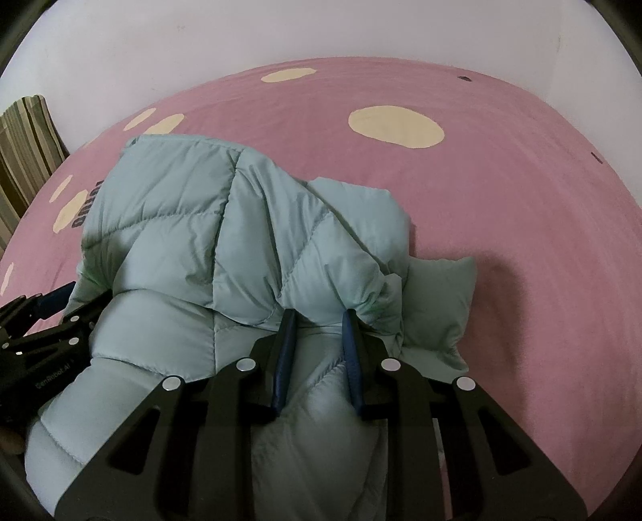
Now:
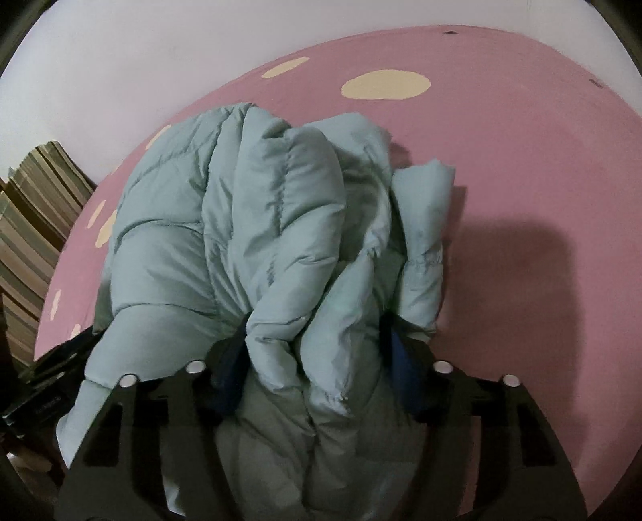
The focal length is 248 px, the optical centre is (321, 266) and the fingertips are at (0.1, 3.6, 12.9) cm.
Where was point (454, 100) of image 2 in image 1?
[468, 161]
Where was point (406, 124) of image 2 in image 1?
[417, 181]
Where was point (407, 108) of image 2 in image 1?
[419, 161]
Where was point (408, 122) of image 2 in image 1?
[420, 178]
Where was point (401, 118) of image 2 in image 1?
[412, 172]
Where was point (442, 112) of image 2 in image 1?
[455, 174]
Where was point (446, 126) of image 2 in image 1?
[459, 192]
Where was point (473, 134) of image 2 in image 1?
[484, 208]
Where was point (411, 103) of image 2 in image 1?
[423, 155]
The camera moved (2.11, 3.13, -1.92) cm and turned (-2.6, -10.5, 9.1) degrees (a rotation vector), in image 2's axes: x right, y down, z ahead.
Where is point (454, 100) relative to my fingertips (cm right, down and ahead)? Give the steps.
Same point in image 1: (468, 161)
Lens distortion: too large to triangulate
Depth by eye ≈ 16.8 cm
Right of the camera ≈ 12.6 cm
Down from the camera ≈ -15.6 cm
From the fingertips = (right, down, depth) - fingertips = (12.6, -15.6, 16.8) - (0.1, 3.6, 12.9) = (12.5, -19.2, 3.9) cm
If I closed now, would that point be between the fingertips? no
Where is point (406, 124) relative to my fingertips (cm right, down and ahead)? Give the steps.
Same point in image 1: (417, 181)
Lens distortion: too large to triangulate
Depth by eye ≈ 17.4 cm
Right of the camera ≈ 7.2 cm
Down from the camera ≈ -11.9 cm
From the fingertips = (right, down, depth) - fingertips = (7.2, -11.9, 17.4) - (0.1, 3.6, 12.9) = (7.1, -15.5, 4.5) cm
If I closed now, would that point be between the fingertips? no
